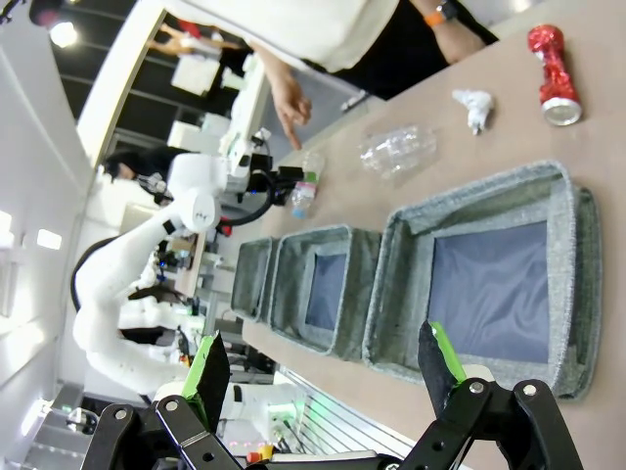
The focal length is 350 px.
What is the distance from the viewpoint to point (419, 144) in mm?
530

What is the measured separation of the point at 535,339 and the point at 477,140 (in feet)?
0.949

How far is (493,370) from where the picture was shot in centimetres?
35.2

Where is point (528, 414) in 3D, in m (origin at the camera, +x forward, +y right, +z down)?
(0.079, 0.061, 0.048)

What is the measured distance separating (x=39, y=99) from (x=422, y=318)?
138.35 inches

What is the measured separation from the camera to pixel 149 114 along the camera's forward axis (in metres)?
4.101

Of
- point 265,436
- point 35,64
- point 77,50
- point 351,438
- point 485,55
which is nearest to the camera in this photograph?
point 485,55

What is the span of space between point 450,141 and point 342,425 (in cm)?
68.9

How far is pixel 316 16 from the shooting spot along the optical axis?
0.592 m

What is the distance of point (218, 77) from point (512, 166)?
4.368 m

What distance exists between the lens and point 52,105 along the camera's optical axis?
8.786 feet

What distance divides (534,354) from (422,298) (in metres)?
0.192

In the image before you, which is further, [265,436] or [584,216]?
[265,436]

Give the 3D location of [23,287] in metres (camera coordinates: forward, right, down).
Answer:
(2.719, -2.835, 0.429)

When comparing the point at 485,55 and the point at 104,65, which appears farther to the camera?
the point at 104,65

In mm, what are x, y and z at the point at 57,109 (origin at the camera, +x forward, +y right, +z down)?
(2814, -2576, -1369)

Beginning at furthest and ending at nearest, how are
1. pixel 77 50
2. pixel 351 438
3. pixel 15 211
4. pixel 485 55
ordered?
1. pixel 77 50
2. pixel 15 211
3. pixel 351 438
4. pixel 485 55

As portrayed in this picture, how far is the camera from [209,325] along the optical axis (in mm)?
2449

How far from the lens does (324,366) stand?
2.263ft

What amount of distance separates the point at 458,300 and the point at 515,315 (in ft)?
0.298

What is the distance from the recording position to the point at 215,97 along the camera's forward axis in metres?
4.323

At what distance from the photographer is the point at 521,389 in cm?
9.0

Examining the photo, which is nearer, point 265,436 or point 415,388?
point 415,388
